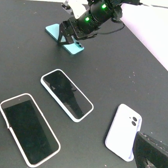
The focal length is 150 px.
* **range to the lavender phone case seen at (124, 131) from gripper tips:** 0.360 metres
